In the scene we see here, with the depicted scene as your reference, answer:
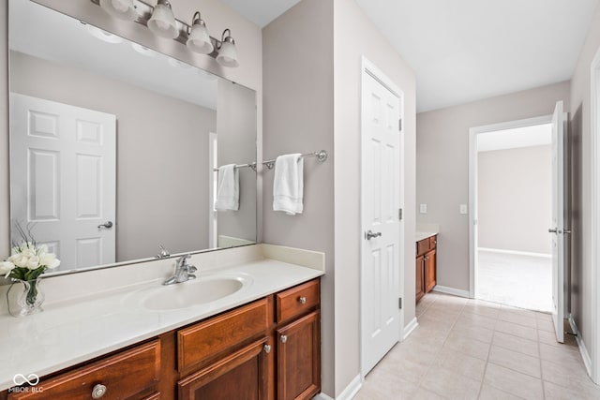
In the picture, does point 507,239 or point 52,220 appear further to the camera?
point 507,239

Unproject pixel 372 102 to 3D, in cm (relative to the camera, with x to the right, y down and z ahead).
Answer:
(52, -70, 190)

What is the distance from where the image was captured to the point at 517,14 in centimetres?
183

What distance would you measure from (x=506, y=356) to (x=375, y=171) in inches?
69.2

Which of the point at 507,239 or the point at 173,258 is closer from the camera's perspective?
the point at 173,258

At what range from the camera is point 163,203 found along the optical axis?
4.89 feet

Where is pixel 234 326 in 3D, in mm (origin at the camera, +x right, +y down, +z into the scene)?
(-271, 527, 1099)

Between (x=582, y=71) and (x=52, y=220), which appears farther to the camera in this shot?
(x=582, y=71)

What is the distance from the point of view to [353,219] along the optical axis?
1.68 metres

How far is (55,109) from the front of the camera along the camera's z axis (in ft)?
3.68

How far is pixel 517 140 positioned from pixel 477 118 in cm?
296

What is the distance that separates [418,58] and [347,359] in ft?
8.20

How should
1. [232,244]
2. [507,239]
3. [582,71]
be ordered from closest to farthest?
[232,244] < [582,71] < [507,239]

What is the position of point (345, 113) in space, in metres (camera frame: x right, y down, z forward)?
(0.28, -0.53, 1.61)

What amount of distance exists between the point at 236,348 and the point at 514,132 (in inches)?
224

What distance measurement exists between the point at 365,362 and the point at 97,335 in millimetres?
1581

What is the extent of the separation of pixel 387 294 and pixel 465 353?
0.76m

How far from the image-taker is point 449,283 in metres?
3.45

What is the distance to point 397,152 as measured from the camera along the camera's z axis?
2.23 meters

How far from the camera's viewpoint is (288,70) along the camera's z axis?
176 centimetres

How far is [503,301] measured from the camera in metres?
3.13

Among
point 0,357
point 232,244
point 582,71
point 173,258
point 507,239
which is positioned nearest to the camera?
point 0,357

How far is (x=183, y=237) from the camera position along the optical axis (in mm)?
1551
